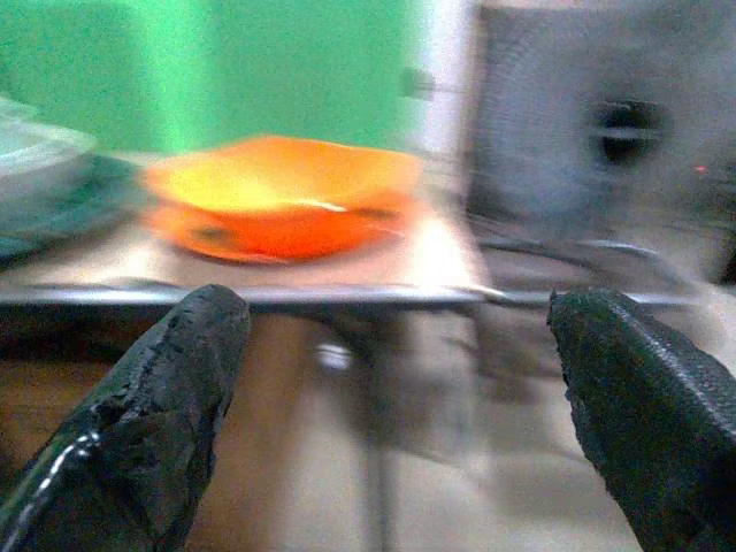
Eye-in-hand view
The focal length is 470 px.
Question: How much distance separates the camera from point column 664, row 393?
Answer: 0.065 m

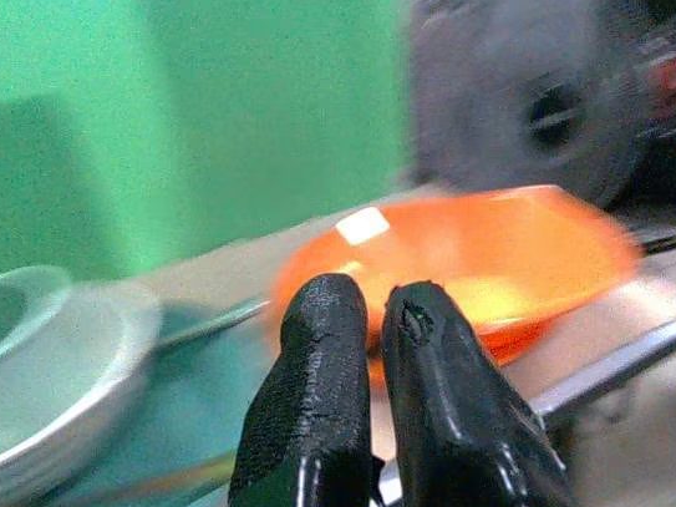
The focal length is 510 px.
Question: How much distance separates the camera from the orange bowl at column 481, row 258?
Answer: 0.384 m

